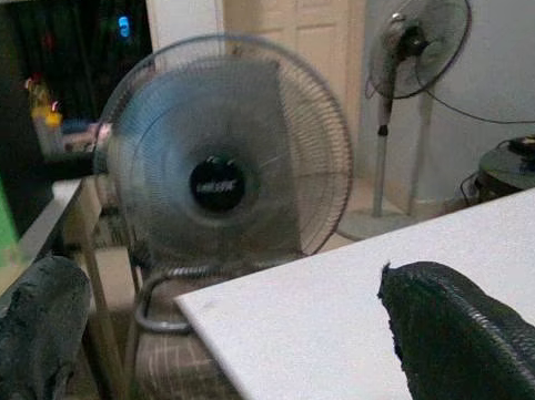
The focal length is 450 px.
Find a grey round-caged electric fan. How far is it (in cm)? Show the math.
Pixel: (224, 162)
Edges: (114, 183), (343, 120)
Size in the image = √((343 − 114)² + (183 − 120)²) = 238 px
Physical size ≈ 38.9 cm
Distance = focal length × physical size / size in the image = 450 × 38.9 / 238 = 73.6 cm
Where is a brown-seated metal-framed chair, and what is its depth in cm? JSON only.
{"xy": [183, 367], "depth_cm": 75.6}
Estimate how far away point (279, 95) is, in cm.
70.2
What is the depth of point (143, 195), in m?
0.762
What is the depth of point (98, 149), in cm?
75.8
